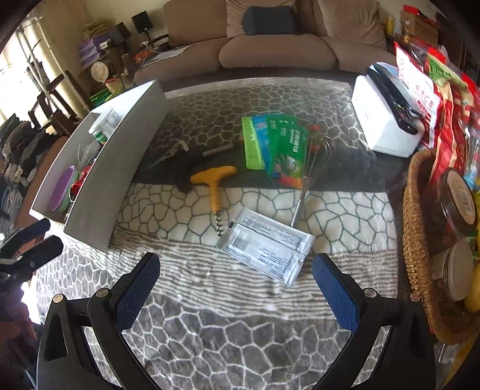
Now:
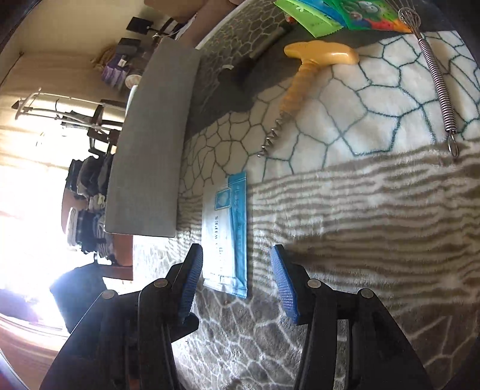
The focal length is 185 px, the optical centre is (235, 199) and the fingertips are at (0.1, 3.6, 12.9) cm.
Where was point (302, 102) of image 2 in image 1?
[218, 207]
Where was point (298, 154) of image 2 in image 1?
[206, 235]
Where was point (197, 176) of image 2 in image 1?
[135, 216]
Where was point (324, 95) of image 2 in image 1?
[230, 209]
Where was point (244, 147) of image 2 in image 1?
[176, 215]
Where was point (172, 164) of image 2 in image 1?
[118, 198]
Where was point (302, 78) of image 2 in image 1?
[219, 194]
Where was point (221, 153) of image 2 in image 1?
[159, 211]
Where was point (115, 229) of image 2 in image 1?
[68, 232]
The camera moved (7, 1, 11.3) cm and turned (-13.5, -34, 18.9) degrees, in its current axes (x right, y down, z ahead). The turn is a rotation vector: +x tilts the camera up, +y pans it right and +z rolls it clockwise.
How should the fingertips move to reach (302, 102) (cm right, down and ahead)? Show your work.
Match in image 1: (218, 207)
Lens distortion: too large to triangulate
Depth ≈ 12.4 cm
Right of the camera ≈ 5.2 cm
Down from the camera ≈ -7.6 cm
From the fingertips = (right, down, depth) - fingertips = (5.2, -7.6, 12.4) - (0.1, 3.6, 12.9) = (5.1, -11.2, -0.5) cm
Would the fingertips close on that exact spot? no
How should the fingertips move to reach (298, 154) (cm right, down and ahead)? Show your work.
Match in image 1: (206, 235)
Lens distortion: too large to triangulate
Depth ≈ 12.3 cm
Right of the camera ≈ 4.5 cm
Down from the camera ≈ -3.1 cm
From the fingertips = (right, down, depth) - fingertips = (4.5, -3.1, 12.3) - (0.1, 3.6, 12.9) = (4.4, -6.7, -0.6) cm
Would the fingertips close on that exact spot? no
